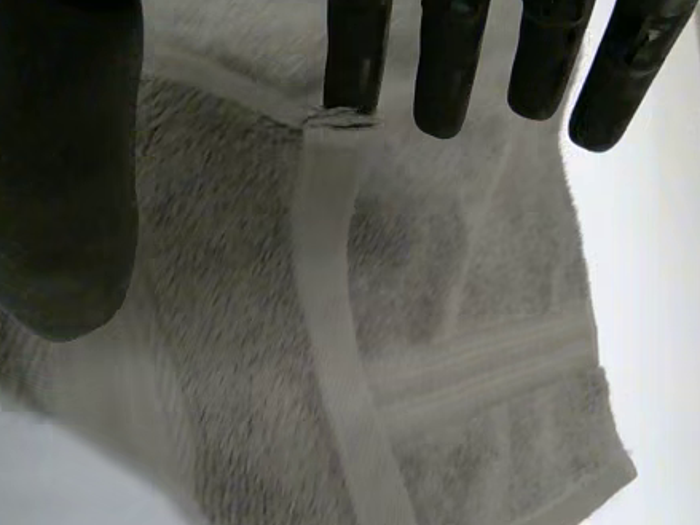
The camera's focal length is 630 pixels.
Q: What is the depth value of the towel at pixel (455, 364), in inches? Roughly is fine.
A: Approx. 10in
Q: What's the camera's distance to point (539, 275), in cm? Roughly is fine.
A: Approx. 33cm
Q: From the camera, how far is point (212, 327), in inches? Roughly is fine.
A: Approx. 8in
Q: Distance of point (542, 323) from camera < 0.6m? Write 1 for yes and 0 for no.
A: 1
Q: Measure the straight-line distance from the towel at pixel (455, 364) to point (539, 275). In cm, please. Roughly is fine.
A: Approx. 9cm
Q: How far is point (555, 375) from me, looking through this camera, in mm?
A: Approx. 322mm
